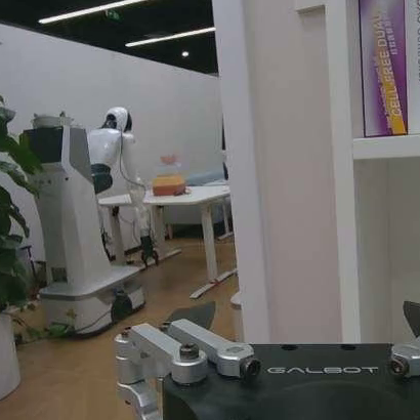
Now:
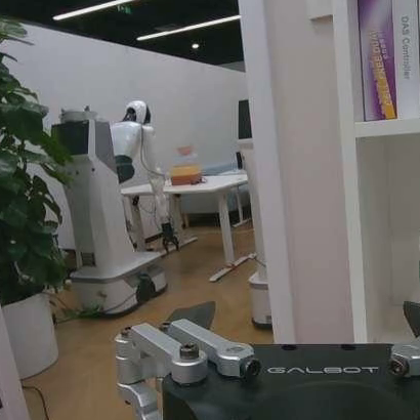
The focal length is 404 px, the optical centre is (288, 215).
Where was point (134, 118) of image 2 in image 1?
[114, 125]
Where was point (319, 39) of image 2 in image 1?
[307, 34]
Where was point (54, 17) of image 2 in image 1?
[39, 21]
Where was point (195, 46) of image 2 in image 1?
[185, 54]
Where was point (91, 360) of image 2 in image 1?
[56, 387]
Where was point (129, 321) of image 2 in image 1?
[101, 342]
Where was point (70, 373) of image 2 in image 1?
[30, 402]
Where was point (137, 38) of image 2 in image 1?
[126, 44]
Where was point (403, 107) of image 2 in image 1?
[416, 119]
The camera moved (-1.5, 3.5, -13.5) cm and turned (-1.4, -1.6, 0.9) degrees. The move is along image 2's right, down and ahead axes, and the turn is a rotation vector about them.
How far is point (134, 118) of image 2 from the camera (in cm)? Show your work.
In image 1: (114, 125)
Lens distortion: small
Corrected for the turn = (114, 125) rotated by (1.4, 1.6, -0.9) degrees = (125, 118)
Shift in x = 125 - 134 = -9 px, too small to triangulate
Depth ≈ 296.2 cm
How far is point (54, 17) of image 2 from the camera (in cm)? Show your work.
In image 1: (39, 21)
Lens distortion: small
Corrected for the turn = (39, 21) rotated by (1.4, 1.6, -0.9) degrees = (48, 16)
Shift in x = 48 - 54 = -6 px, too small to triangulate
Depth ≈ 578.1 cm
